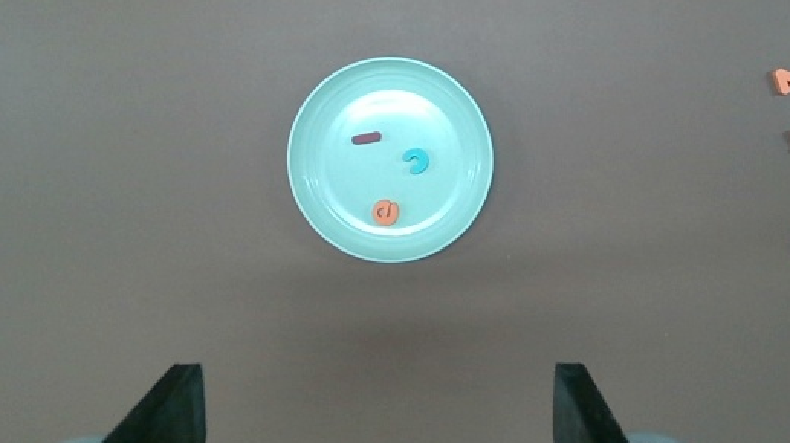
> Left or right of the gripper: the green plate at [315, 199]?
For the green plate, it's left.
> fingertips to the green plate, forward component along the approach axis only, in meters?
Looks like 0.415 meters.
